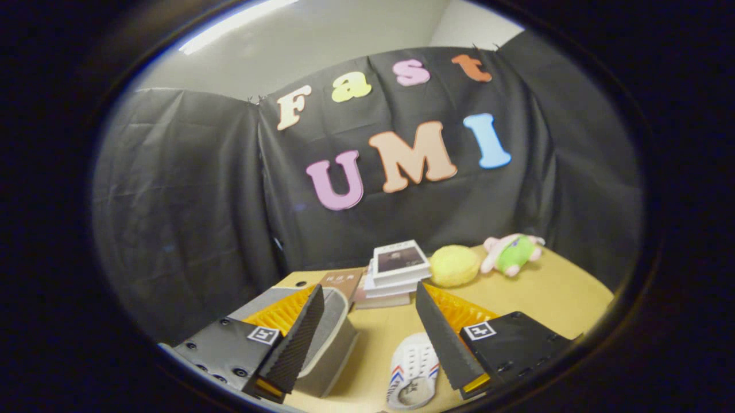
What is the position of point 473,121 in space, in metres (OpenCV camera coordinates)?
(0.495, -0.514, 0.715)

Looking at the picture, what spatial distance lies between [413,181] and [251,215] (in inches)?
34.83

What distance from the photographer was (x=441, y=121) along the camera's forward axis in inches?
30.14

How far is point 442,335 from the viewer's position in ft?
0.255

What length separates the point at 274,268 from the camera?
0.939 meters

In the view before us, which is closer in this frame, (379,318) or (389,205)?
(379,318)

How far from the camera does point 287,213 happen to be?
3.376ft

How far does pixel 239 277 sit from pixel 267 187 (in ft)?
2.019

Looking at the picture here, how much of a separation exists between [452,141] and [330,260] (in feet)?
3.181

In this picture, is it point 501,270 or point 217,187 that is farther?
point 217,187

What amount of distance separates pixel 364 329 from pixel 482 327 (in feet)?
1.432

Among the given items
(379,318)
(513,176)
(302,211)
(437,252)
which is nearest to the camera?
(379,318)

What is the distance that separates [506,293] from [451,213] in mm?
541

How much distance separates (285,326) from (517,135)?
1085mm

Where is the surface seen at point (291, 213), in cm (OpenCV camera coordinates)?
(-46.8, -0.1, 103.9)

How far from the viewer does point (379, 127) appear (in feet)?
2.804

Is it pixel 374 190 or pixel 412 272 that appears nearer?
pixel 412 272

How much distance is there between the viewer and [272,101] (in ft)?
3.227

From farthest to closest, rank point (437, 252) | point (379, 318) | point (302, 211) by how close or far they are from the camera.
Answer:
point (302, 211)
point (437, 252)
point (379, 318)

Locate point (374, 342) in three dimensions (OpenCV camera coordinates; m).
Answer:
(0.007, 0.342, 0.338)

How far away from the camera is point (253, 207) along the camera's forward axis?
0.912 metres

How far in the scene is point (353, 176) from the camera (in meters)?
0.943

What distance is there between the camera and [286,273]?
1020 mm
